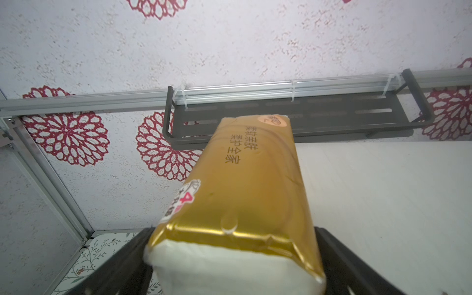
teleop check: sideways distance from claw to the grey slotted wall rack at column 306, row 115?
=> Right 150 mm.
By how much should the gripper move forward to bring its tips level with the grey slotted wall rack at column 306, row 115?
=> Roughly 274 mm.
